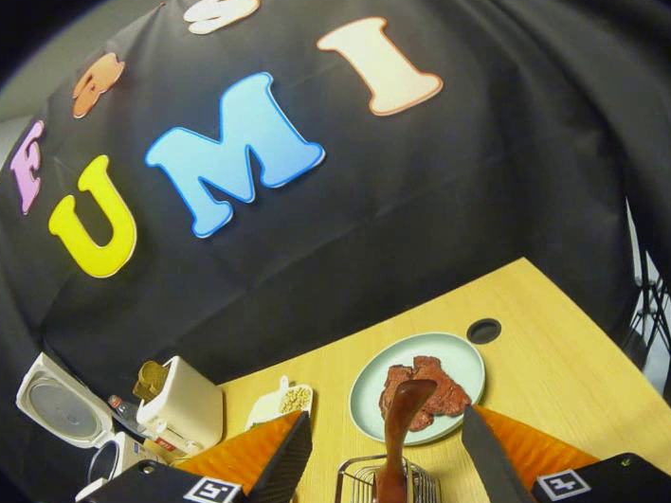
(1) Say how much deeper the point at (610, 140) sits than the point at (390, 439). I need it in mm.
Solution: 163
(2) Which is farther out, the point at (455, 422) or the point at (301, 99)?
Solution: point at (301, 99)
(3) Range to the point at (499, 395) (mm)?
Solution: 282
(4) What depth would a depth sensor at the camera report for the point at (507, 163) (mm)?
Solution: 519
